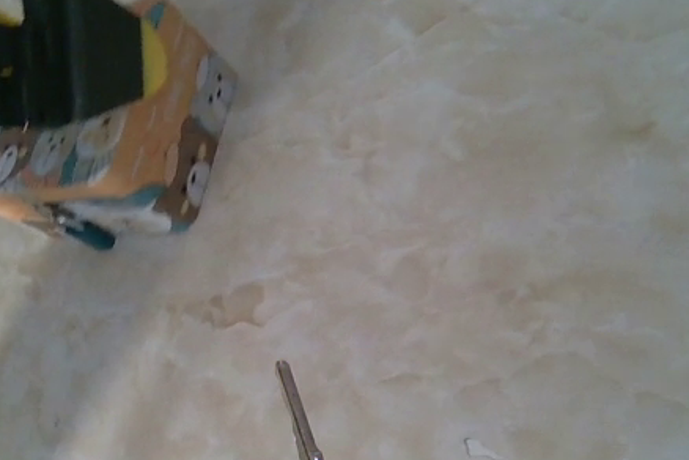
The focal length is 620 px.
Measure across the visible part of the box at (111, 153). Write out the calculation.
Actual size: about 17.4 cm
Opposite edges: (25, 223), (226, 63)
Size in pixels = sqrt((226 - 25)^2 + (223 - 63)^2) = 257 px
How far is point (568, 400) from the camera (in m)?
0.246
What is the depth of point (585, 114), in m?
0.281
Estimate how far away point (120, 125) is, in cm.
33.6
